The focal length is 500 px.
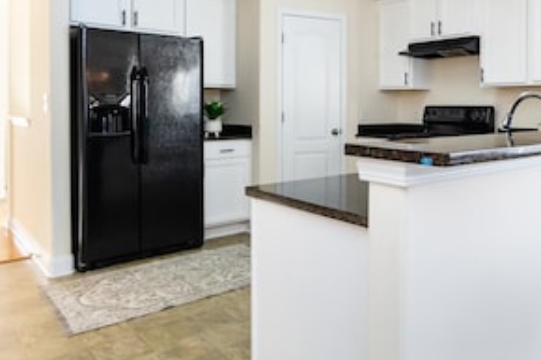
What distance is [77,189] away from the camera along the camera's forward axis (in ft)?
12.5

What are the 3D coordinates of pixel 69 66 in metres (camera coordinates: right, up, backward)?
(-1.36, 0.82, -3.68)

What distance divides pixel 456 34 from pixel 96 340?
3.35 m

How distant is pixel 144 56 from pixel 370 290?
2992 millimetres

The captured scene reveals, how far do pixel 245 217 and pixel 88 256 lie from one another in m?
1.36

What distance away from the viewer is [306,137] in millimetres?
4787

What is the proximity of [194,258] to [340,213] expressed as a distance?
2.84 m

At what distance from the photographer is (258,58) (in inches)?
175

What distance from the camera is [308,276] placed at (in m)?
1.56

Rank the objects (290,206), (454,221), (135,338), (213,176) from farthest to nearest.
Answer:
(213,176) > (135,338) > (290,206) > (454,221)

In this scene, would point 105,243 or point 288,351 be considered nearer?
point 288,351

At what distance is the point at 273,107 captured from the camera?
14.9 ft

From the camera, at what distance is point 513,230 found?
1444 mm

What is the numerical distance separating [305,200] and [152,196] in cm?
268

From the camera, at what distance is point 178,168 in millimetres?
4089

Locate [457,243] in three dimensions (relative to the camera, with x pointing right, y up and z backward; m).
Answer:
(0.50, -0.16, -1.30)

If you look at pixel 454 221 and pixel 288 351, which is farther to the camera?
pixel 288 351

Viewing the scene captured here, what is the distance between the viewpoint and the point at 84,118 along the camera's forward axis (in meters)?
3.66

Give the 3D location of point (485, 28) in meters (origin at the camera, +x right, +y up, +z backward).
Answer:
(1.78, 1.24, -3.75)

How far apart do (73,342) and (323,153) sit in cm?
273

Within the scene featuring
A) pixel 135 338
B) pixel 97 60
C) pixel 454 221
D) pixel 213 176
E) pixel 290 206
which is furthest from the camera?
pixel 213 176

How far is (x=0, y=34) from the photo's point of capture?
6.44 m

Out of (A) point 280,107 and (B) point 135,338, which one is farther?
(A) point 280,107
